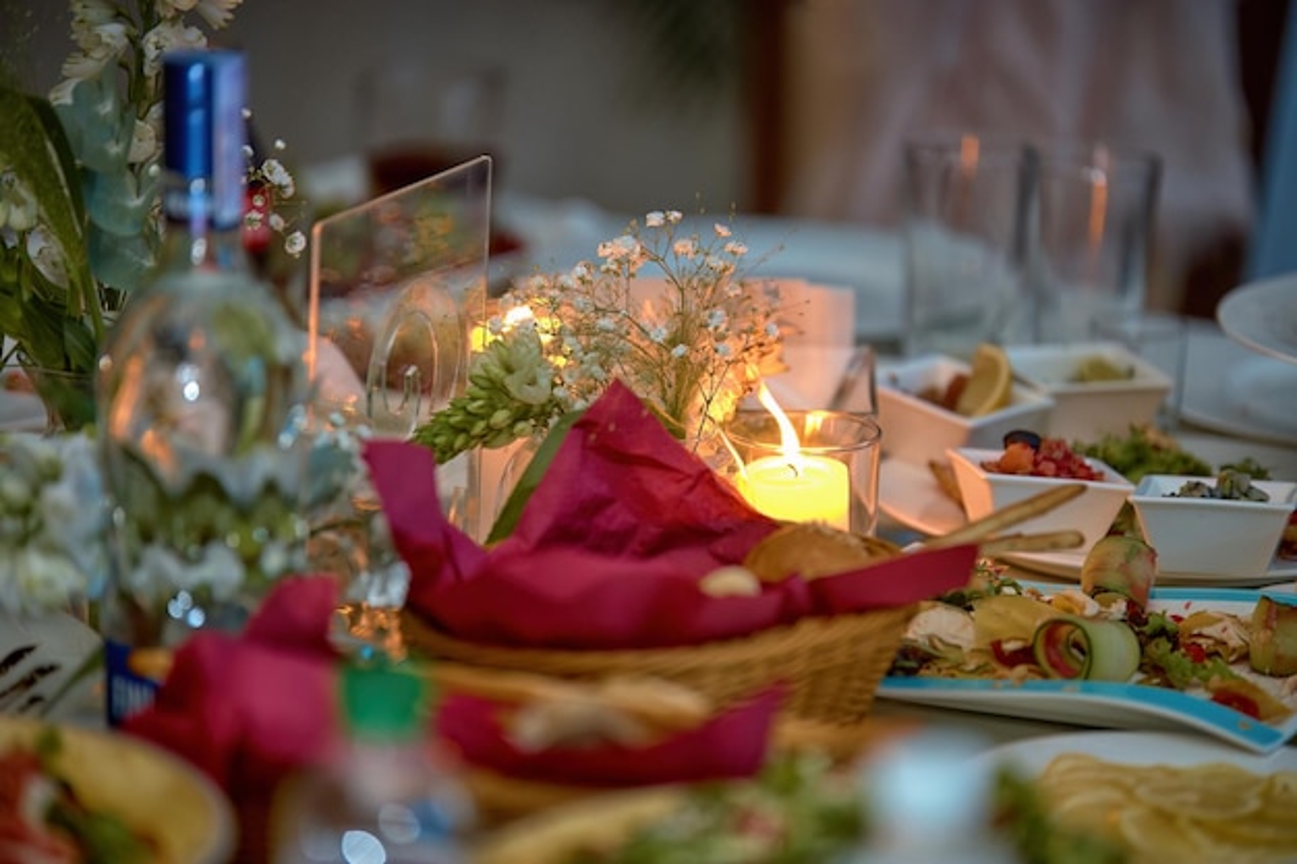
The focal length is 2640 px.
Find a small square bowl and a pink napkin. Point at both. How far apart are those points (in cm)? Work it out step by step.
Small square bowl: at (1024, 487), depth ≈ 149.6 cm
Pink napkin: at (299, 713), depth ≈ 104.8 cm
Gap in the image plane ≈ 36.0 cm
Depth gap = 149.6 − 104.8 = 44.8 cm
Distance = √(gap in the image plane² + depth gap²) = √(36.0² + 44.8²) = 57.5 cm
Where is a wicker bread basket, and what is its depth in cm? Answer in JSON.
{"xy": [722, 668], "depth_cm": 113.4}
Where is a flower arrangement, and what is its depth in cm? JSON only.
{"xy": [618, 340], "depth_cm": 144.2}
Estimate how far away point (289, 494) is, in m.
1.14
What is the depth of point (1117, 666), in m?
1.29
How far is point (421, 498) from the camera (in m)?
1.21
